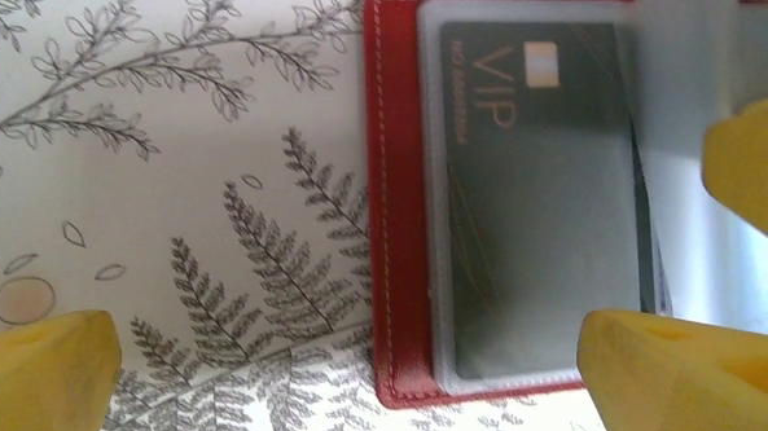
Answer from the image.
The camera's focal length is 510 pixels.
To line the gripper up with the red card holder seen at 407,385, it should move 0.4 inches right and 1.4 inches down.
Distance from the claw tips to the black VIP credit card seen at 536,238 is estimated at 2.1 inches.
In the gripper's forward direction, the gap from the tips to the red card holder seen at 407,385 measures 0.6 inches.
